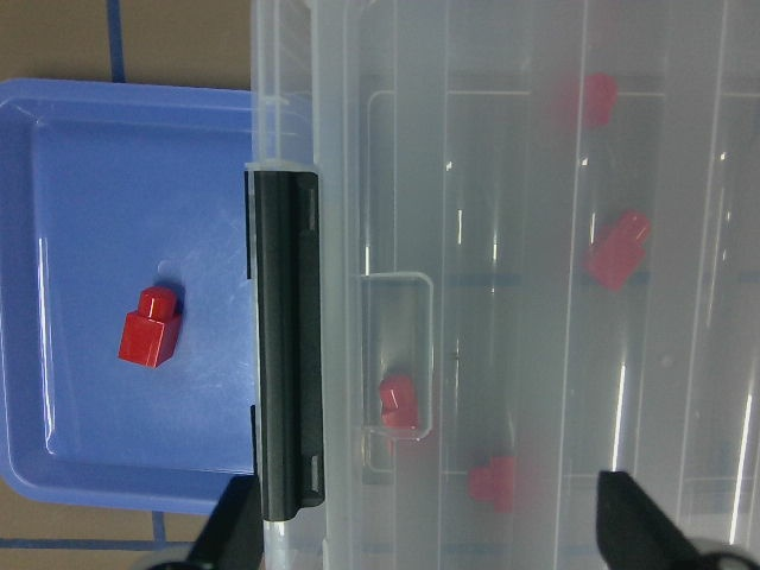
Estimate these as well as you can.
Q1. How far away from the viewer does the red block at 151,327 sit?
A1. 41.7 centimetres.

Q2. Which way is the red block at 151,327 from the fingertips, left or right, and how far?
A2. Left by 19.0 centimetres.

